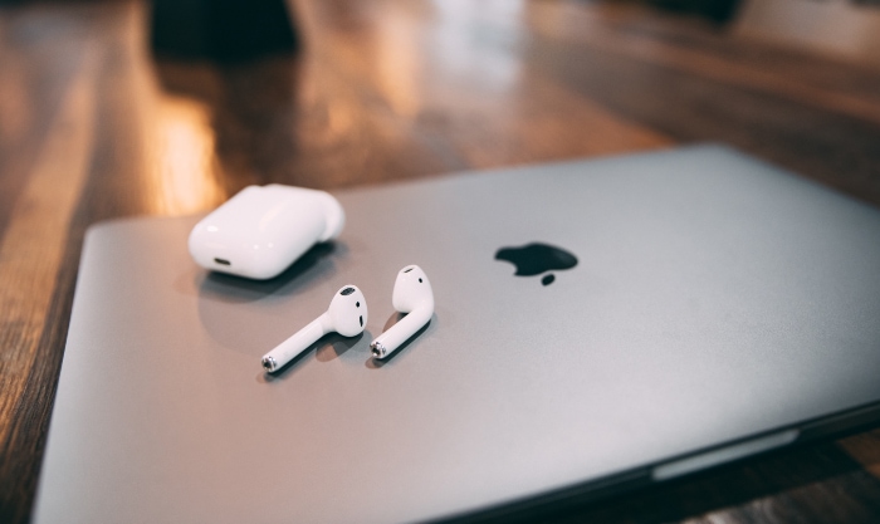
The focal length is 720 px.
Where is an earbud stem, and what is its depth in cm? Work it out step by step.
Location: (297, 343)
Endpoints: (264, 367), (330, 318)
Size in pixels = √((330 - 264)² + (367 - 318)²) = 82 px
Physical size ≈ 2.4 cm
Depth = focal length · physical size / size in pixels = 720 · 2.4 / 82 = 21.1 cm
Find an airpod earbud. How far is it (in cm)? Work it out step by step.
Location: (328, 322)
Endpoints: (263, 366), (365, 299)
Size in pixels = √((365 - 263)² + (366 - 299)²) = 122 px
Physical size ≈ 3.7 cm
Depth = focal length · physical size / size in pixels = 720 · 3.7 / 122 = 21.8 cm
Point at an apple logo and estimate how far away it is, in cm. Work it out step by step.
Location: (537, 260)
Endpoints: (495, 256), (576, 263)
Size in pixels = √((576 - 495)² + (263 - 256)²) = 81 px
Physical size ≈ 3.0 cm
Depth = focal length · physical size / size in pixels = 720 · 3.0 / 81 = 26.7 cm
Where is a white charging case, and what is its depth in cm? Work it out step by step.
Location: (264, 230)
Endpoints: (190, 251), (341, 207)
Size in pixels = √((341 - 190)² + (251 - 207)²) = 157 px
Physical size ≈ 5.6 cm
Depth = focal length · physical size / size in pixels = 720 · 5.6 / 157 = 25.7 cm
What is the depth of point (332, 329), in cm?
22.4
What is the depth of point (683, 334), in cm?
22.7
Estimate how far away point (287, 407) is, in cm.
20.0
